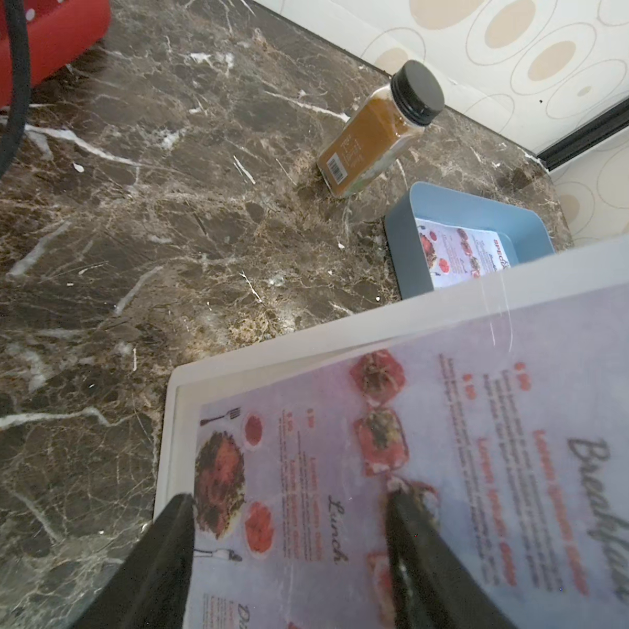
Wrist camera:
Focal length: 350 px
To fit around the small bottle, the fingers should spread 4.6 cm.
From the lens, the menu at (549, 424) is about 7.5 cm away.
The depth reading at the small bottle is 26.3 cm.
